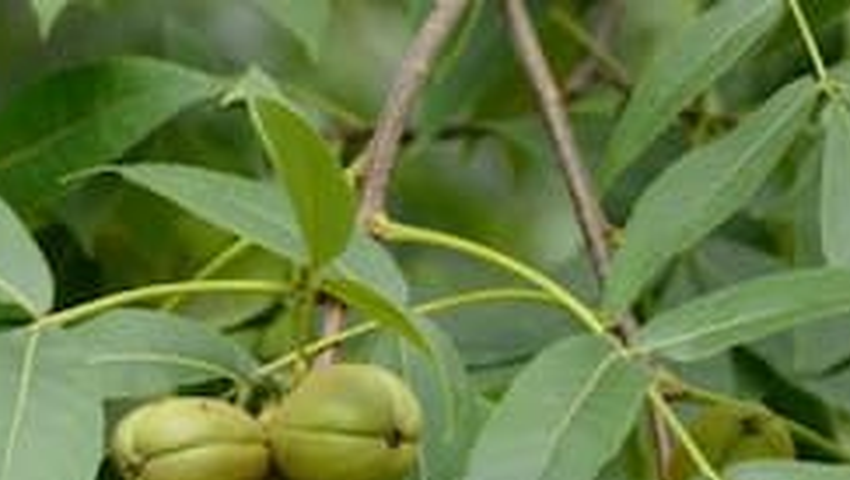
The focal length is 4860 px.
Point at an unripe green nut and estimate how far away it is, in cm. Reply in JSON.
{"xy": [190, 453], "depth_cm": 94.8}
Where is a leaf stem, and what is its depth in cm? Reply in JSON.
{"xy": [159, 296], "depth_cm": 99.0}
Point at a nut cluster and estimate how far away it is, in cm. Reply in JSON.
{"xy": [271, 460], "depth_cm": 96.5}
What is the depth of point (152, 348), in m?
0.960
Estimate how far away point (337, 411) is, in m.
0.946
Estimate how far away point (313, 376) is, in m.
0.956
